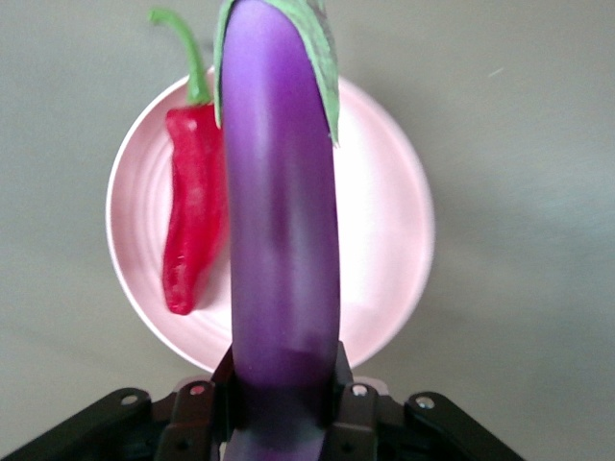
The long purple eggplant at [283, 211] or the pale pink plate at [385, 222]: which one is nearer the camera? the long purple eggplant
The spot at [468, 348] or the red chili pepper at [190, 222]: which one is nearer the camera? the red chili pepper at [190, 222]
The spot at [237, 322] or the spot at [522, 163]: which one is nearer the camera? the spot at [237, 322]
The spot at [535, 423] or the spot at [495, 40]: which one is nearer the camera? the spot at [495, 40]
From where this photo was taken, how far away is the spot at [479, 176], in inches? 8.6 inches
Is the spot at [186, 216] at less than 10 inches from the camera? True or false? true
